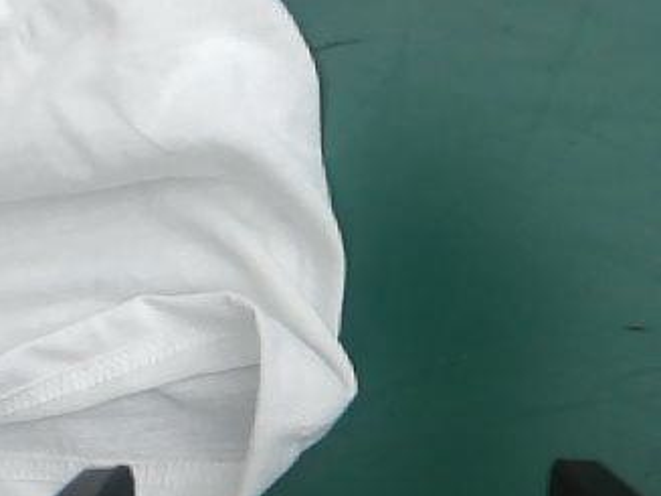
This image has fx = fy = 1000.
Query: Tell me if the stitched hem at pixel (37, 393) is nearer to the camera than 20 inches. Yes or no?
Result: yes
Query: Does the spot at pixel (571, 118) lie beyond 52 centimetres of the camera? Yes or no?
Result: no
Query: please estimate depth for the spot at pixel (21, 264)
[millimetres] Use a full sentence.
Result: The spot at pixel (21, 264) has a depth from the camera of 267 millimetres.
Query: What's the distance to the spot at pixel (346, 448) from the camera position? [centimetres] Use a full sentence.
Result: The estimated depth of the spot at pixel (346, 448) from the camera is 27 centimetres.
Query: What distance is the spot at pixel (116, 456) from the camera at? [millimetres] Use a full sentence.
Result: Looking through the camera, the spot at pixel (116, 456) is about 271 millimetres away.
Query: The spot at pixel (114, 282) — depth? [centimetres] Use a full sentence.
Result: The spot at pixel (114, 282) sits 27 centimetres from the camera.
